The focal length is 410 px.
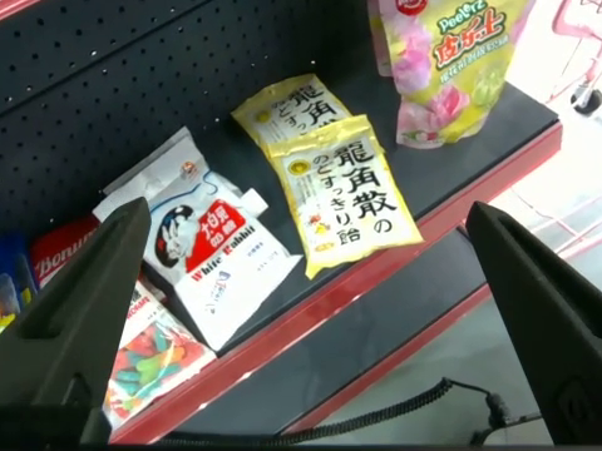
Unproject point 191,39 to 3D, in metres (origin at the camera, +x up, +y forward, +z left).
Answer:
(0.219, 0.486, 0.130)

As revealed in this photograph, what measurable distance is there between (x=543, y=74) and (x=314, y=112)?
28.90 inches

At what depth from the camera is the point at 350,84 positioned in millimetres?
600

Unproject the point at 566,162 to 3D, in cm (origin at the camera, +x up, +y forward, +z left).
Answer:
(15.0, 102.2, -63.3)

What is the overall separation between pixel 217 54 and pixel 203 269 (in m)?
0.274

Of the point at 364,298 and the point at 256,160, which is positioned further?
the point at 364,298

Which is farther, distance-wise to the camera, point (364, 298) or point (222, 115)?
point (364, 298)

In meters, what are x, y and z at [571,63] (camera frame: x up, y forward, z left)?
(0.386, 1.023, -0.642)

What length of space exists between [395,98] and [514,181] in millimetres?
189

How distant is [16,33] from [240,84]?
0.263 metres

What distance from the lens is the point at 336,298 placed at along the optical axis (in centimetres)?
47.2

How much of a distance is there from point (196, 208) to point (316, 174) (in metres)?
0.148

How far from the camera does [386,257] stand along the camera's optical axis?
478mm

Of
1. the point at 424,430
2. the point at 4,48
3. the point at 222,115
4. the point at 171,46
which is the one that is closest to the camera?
the point at 4,48

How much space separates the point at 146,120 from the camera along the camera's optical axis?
0.522m

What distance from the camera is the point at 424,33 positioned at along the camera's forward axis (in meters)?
0.422

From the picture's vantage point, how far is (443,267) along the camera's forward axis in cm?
86.7

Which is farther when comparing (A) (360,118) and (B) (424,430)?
(B) (424,430)

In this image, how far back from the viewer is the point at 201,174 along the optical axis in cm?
49.0

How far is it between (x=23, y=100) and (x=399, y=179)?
432 mm

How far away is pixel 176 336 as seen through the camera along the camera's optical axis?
1.417 feet

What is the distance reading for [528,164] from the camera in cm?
54.7

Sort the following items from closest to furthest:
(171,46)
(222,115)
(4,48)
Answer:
(4,48) → (171,46) → (222,115)
